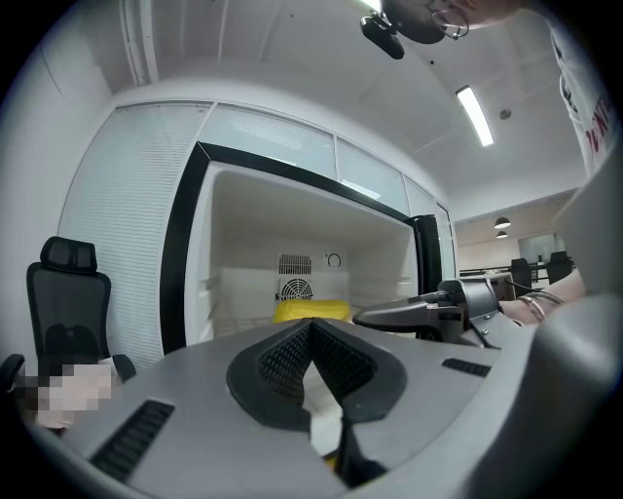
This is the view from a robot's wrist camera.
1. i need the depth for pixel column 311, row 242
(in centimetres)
Estimated at 38.5 cm.
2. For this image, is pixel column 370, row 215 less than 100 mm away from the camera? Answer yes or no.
no
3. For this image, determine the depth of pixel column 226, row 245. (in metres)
Close to 0.280 m.
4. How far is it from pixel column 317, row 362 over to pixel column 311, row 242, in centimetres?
Somewhere around 30.8 cm.
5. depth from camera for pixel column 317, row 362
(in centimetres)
9.4 cm from the camera.
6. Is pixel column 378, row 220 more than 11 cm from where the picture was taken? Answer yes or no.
yes
